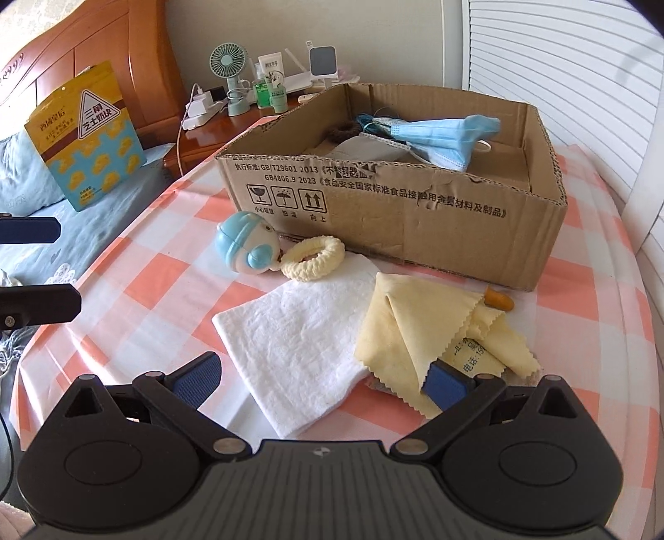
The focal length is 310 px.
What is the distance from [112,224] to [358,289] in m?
0.557

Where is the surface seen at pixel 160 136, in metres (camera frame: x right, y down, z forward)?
(-0.461, -0.420, 0.719)

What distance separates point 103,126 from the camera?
515 mm

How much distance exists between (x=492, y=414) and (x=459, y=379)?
2.6 centimetres

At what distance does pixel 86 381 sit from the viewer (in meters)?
0.078

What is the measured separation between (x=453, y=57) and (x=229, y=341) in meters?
0.987

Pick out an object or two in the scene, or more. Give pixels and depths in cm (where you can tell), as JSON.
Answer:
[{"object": "yellow cloth", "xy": [419, 327], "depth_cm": 15.5}, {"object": "white cloth", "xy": [299, 337], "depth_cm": 18.4}, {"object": "cardboard box", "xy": [415, 216], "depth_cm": 17.8}, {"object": "blue face mask", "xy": [439, 135], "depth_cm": 23.2}, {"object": "grey pouch", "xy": [365, 150], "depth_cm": 27.0}, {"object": "bench", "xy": [589, 258]}]

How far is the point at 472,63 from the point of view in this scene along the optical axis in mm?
635

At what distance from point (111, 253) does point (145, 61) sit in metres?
0.678

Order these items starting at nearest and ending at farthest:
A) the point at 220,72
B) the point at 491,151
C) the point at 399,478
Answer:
the point at 399,478
the point at 491,151
the point at 220,72

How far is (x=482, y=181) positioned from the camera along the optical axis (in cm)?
14.0

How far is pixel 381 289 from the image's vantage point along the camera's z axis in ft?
0.617

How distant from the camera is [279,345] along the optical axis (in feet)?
0.594

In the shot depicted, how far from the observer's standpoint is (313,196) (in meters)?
0.206

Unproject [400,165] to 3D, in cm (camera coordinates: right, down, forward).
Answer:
(4.3, -6.6, 15.9)

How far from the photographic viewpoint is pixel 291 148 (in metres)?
0.299

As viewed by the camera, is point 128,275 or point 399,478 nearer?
point 399,478

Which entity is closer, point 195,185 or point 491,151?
point 491,151
